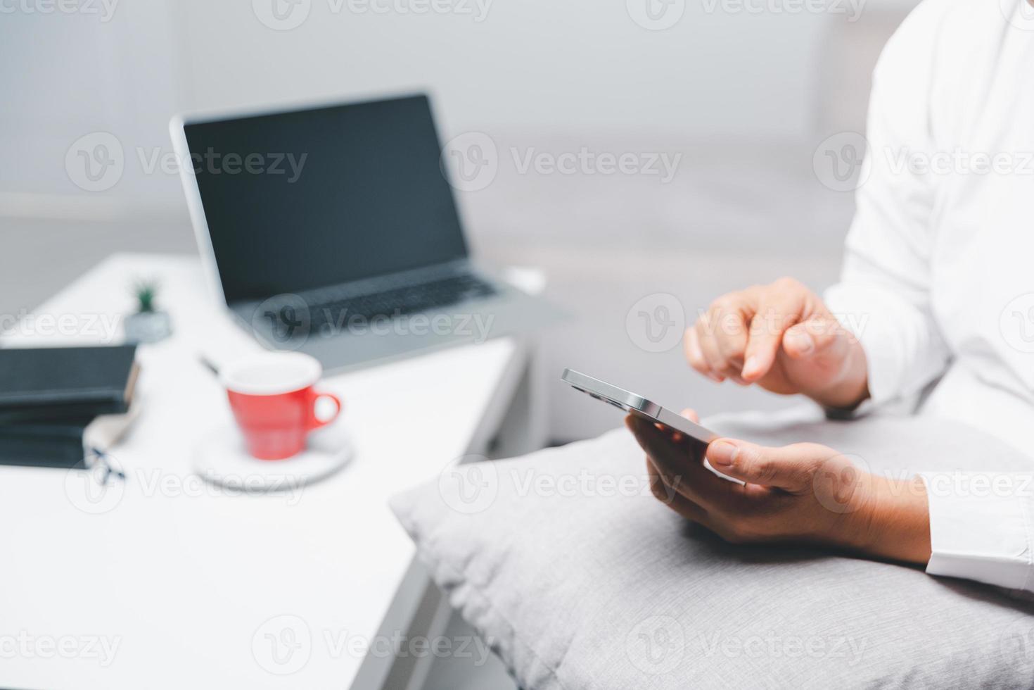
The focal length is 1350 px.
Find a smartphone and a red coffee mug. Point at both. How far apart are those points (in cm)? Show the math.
Smartphone: pixel (637, 405), depth ≈ 88.4 cm
Red coffee mug: pixel (276, 401), depth ≈ 108.8 cm
Difference in the image plane ≈ 27.2 cm
Depth difference = 108.8 − 88.4 = 20.4 cm
Total distance = √(difference in the image plane² + depth difference²) = √(27.2² + 20.4²) = 34.0 cm
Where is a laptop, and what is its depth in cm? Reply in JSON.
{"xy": [340, 231], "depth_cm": 146.1}
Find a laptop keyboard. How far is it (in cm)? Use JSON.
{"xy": [402, 300], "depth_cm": 142.5}
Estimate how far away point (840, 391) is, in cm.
111.9
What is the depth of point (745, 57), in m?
1.864
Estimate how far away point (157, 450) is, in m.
1.141
